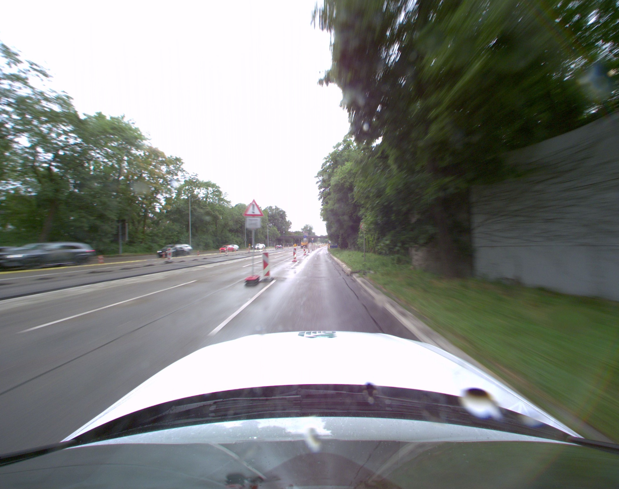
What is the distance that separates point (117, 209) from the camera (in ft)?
90.2

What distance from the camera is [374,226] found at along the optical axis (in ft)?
27.4

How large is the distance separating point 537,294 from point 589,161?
355 cm

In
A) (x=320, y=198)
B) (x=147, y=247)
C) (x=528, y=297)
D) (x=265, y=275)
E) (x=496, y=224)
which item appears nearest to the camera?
(x=528, y=297)

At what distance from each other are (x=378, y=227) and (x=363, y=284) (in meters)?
2.07

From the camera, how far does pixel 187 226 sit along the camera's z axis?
149ft

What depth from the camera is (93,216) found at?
25684mm

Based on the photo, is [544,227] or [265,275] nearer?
[544,227]

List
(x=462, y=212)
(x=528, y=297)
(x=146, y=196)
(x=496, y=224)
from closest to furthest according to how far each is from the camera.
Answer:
(x=528, y=297), (x=496, y=224), (x=462, y=212), (x=146, y=196)

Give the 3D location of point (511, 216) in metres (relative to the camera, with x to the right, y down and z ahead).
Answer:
(6.32, -0.84, 7.40)

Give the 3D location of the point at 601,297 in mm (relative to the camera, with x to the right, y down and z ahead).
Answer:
(6942, 1300, 5582)

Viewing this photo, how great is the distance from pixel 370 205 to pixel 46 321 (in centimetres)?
848

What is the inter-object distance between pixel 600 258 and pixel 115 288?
14394 mm

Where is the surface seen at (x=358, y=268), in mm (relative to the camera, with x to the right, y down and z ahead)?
(2367, 1344, 12413)

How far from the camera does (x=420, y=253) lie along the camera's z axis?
9.97 metres

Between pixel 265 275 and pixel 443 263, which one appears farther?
pixel 265 275

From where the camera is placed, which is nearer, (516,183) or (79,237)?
(516,183)

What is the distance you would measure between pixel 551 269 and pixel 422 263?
387 centimetres

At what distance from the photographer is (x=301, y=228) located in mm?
45614

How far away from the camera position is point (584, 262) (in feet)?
19.6

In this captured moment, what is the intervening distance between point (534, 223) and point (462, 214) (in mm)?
1914

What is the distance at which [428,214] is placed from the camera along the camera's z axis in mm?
7992

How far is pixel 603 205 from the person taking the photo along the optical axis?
5486 millimetres
